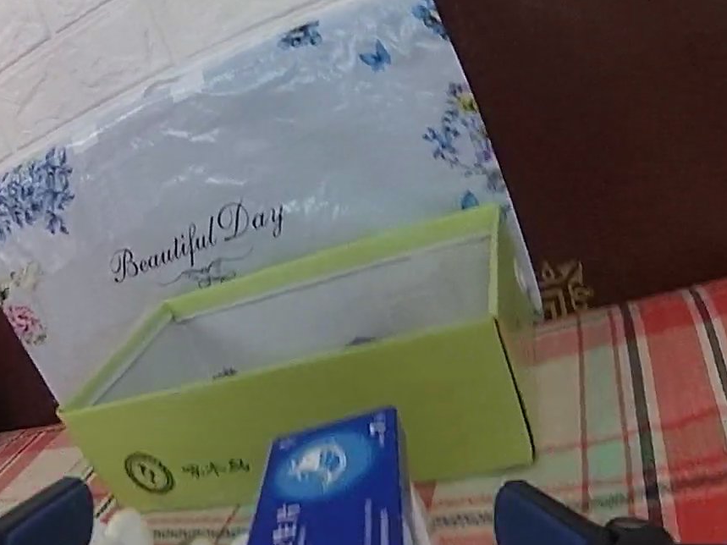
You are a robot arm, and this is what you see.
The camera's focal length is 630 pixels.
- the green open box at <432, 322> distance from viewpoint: 43.7 cm.
